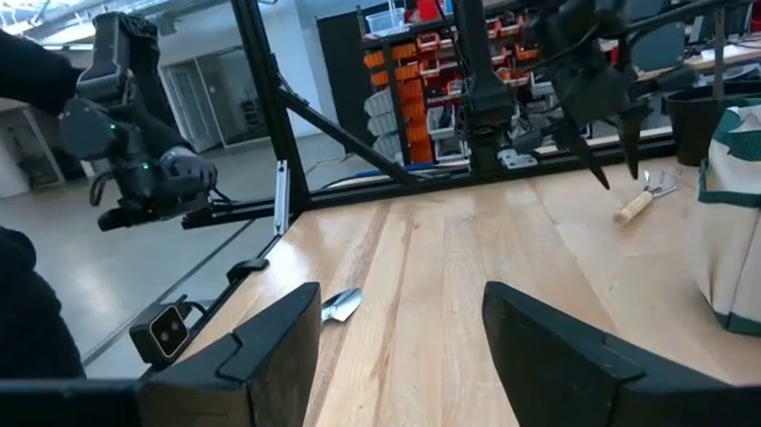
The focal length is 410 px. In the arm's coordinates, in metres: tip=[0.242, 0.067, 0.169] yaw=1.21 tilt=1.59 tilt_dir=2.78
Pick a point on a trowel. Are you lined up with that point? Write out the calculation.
Trowel: at (341, 303)
Where the gripper would land if lowered vertically: below the image
Error right in the image ≈ -0.075 m
Error up in the image ≈ 0.305 m
Image right, in the arm's axes = (cos(yaw), sin(yaw)) = (cos(1.21), sin(1.21)) = (0.353, 0.936)
Image up, in the arm's axes = (-sin(yaw), cos(yaw)) = (-0.936, 0.353)
Move = error right * image right + error up * image up = -0.075 * (0.353, 0.936) + 0.305 * (-0.936, 0.353) = (-0.312, 0.037) m
Target = tip + move = (0.242, 0.067) + (-0.312, 0.037) = (-0.070, 0.104) m
Distance to move = sqrt((-0.312)^2 + 0.037^2) = 0.314 m
Lined up (within 0.02 m)? 0.314 >= 0.02, so no
